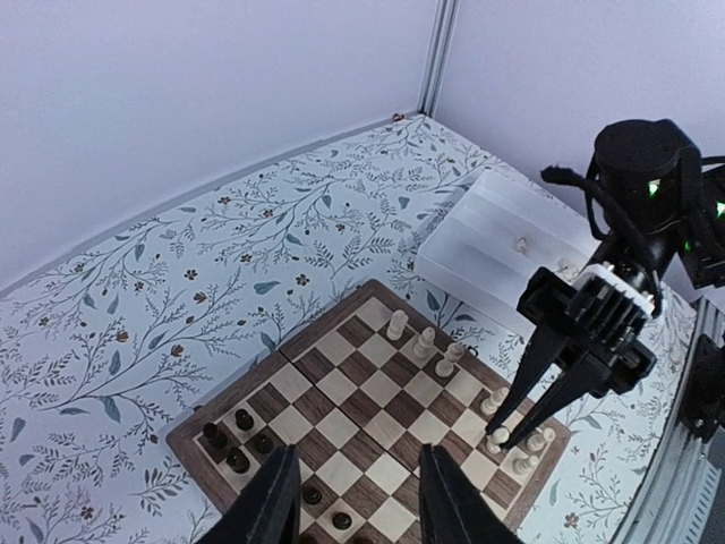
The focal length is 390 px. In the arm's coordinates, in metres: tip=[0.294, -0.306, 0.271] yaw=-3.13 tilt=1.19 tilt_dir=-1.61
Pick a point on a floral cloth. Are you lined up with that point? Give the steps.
Floral cloth: pixel (125, 333)
Going straight down, the gripper lands at: (323, 524)
Error right in the picture ~ -0.240 m
Error up in the picture ~ 0.178 m
Picture right, in the arm's axes = (cos(yaw), sin(yaw)) = (cos(-3.13), sin(-3.13)) = (-1.000, -0.012)
Picture up, in the arm's axes = (-sin(yaw), cos(yaw)) = (0.012, -1.000)
Move = error right * picture right + error up * picture up = -0.240 * (-1.000, -0.012) + 0.178 * (0.012, -1.000) = (0.242, -0.175) m
Goal = tip + move = (0.294, -0.306) + (0.242, -0.175) = (0.536, -0.481) m
Length of the move = sqrt(0.242**2 + (-0.175)**2) = 0.299 m
Lined up (within 0.02 m)? 0.299 >= 0.02, so no
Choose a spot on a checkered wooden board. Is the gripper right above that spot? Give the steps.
Checkered wooden board: pixel (346, 393)
Going straight down, the gripper lands at: (323, 524)
Error right in the picture ~ 0.015 m
Error up in the picture ~ 0.124 m
Picture right, in the arm's axes = (cos(yaw), sin(yaw)) = (cos(-3.13), sin(-3.13)) = (-1.000, -0.012)
Picture up, in the arm's axes = (-sin(yaw), cos(yaw)) = (0.012, -1.000)
Move = error right * picture right + error up * picture up = 0.015 * (-1.000, -0.012) + 0.124 * (0.012, -1.000) = (-0.014, -0.124) m
Goal = tip + move = (0.294, -0.306) + (-0.014, -0.124) = (0.280, -0.430) m
Length of the move = sqrt((-0.014)**2 + (-0.124)**2) = 0.125 m
Lined up (within 0.02 m)? 0.125 >= 0.02, so no
